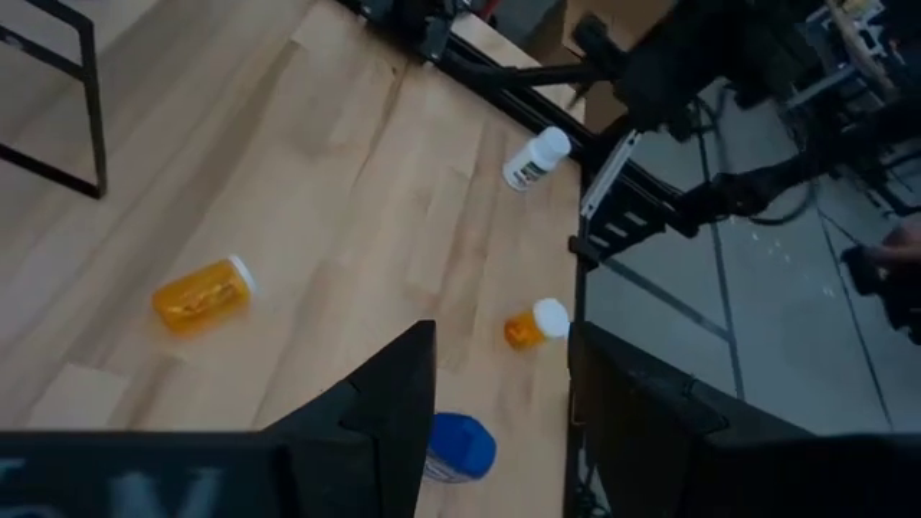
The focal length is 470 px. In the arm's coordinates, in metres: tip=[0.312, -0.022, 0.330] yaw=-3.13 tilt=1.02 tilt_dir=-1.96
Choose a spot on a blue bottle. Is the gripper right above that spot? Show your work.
Blue bottle: at (462, 443)
Spot straight below the gripper: (242, 486)
Offset right in the picture ~ 0.145 m
Offset up in the picture ~ 0.031 m
Picture right, in the arm's axes = (cos(yaw), sin(yaw)) = (cos(-3.13), sin(-3.13)) = (-1.000, -0.012)
Picture up, in the arm's axes = (-sin(yaw), cos(yaw)) = (0.012, -1.000)
Move = offset right * picture right + offset up * picture up = 0.145 * (-1.000, -0.012) + 0.031 * (0.012, -1.000) = (-0.145, -0.033) m
Target = tip + move = (0.312, -0.022) + (-0.145, -0.033) = (0.167, -0.055) m
Length of the move = sqrt((-0.145)**2 + (-0.033)**2) = 0.149 m
Lined up (within 0.02 m)? 0.149 >= 0.02, so no
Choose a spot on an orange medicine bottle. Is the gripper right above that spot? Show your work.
Orange medicine bottle: at (212, 292)
Spot straight below the gripper: (242, 486)
Offset right in the picture ~ -0.060 m
Offset up in the picture ~ 0.135 m
Picture right, in the arm's axes = (cos(yaw), sin(yaw)) = (cos(-3.13), sin(-3.13)) = (-1.000, -0.012)
Picture up, in the arm's axes = (-sin(yaw), cos(yaw)) = (0.012, -1.000)
Move = offset right * picture right + offset up * picture up = -0.060 * (-1.000, -0.012) + 0.135 * (0.012, -1.000) = (0.062, -0.134) m
Target = tip + move = (0.312, -0.022) + (0.062, -0.134) = (0.374, -0.156) m
Length of the move = sqrt(0.062**2 + (-0.134)**2) = 0.148 m
Lined up (within 0.02 m)? 0.148 >= 0.02, so no
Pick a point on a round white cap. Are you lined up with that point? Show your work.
Round white cap: at (551, 317)
Spot straight below the gripper: (242, 486)
Offset right in the picture ~ 0.272 m
Offset up in the picture ~ 0.181 m
Picture right, in the arm's axes = (cos(yaw), sin(yaw)) = (cos(-3.13), sin(-3.13)) = (-1.000, -0.012)
Picture up, in the arm's axes = (-sin(yaw), cos(yaw)) = (0.012, -1.000)
Move = offset right * picture right + offset up * picture up = 0.272 * (-1.000, -0.012) + 0.181 * (0.012, -1.000) = (-0.270, -0.184) m
Target = tip + move = (0.312, -0.022) + (-0.270, -0.184) = (0.042, -0.206) m
Length of the move = sqrt((-0.270)**2 + (-0.184)**2) = 0.327 m
Lined up (within 0.02 m)? 0.327 >= 0.02, so no
